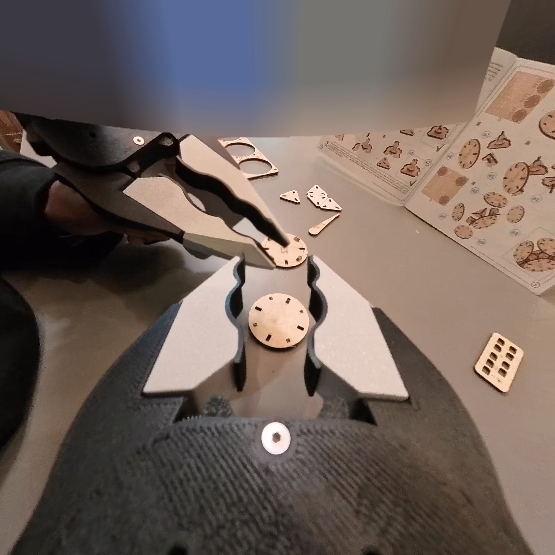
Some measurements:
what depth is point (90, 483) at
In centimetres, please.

4.7 centimetres

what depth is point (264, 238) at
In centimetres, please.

27.3 centimetres

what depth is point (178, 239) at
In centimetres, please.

14.4 centimetres

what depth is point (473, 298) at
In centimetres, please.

24.3 centimetres

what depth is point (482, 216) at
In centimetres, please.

27.6 centimetres

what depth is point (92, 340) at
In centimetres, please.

18.4 centimetres

